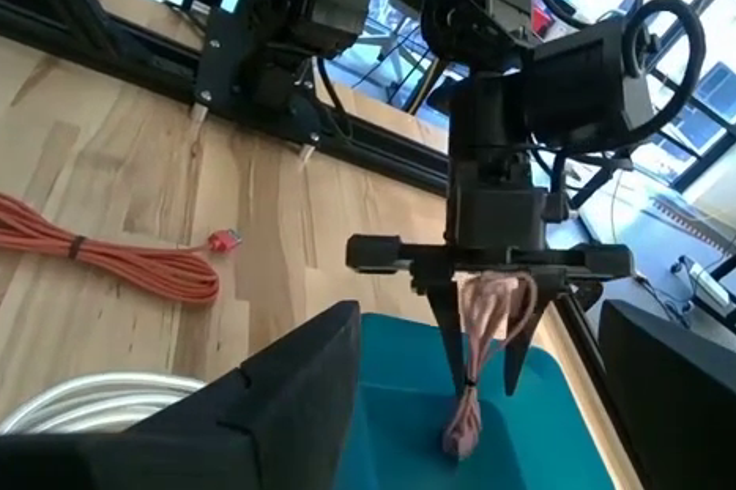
1. Find the gripper displacement, left-right and up-down in the camera view, that aligns it with the bin at x=549, y=452. Reply in plain English.
That's 71 mm to the right and 234 mm down.
2. From the fingertips, how far forward (along the gripper axis) is the bin at x=549, y=452? Reply in plain English.
About 205 mm, forward only.
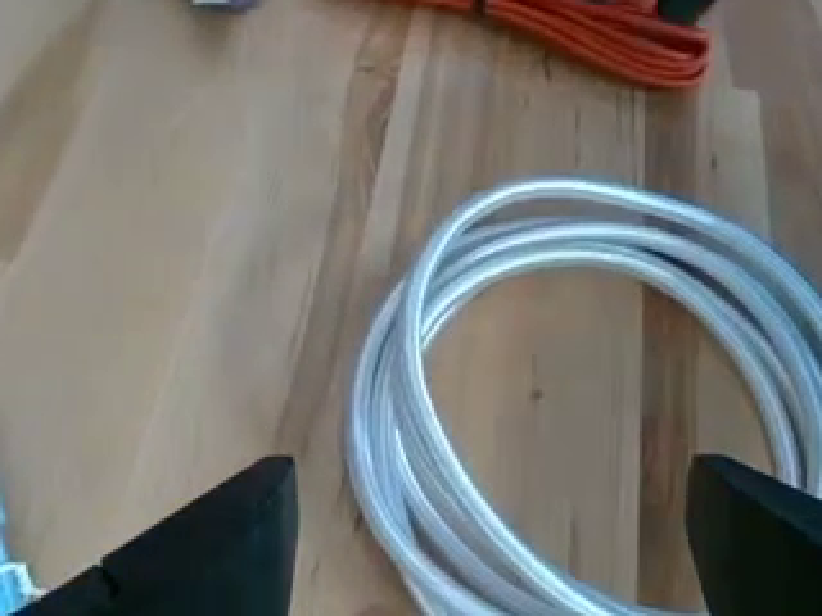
3. From the fingertips, how far forward (along the gripper axis) is the coil at x=674, y=260? Reply in plain English.
About 155 mm, forward only.
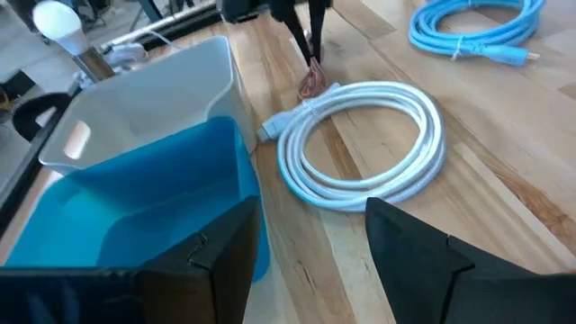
4. From the fingertips, how far forward (along the gripper axis) is the white coil at x=361, y=143? Reply in plain English.
About 169 mm, forward only.
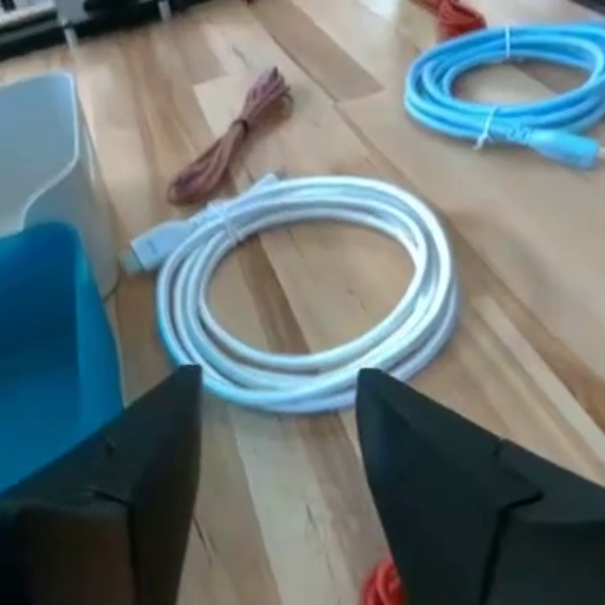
5. From the fingertips, how far forward (along the gripper axis) is the white coil at x=310, y=293? Reply in plain English.
About 168 mm, forward only.
